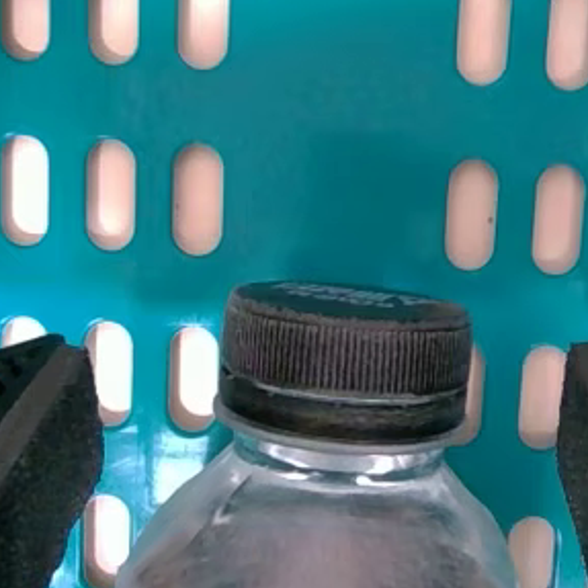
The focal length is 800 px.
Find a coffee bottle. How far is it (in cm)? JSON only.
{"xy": [316, 586], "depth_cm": 10.9}
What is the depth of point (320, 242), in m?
0.17
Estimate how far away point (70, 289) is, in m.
0.17
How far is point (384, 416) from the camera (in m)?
0.11
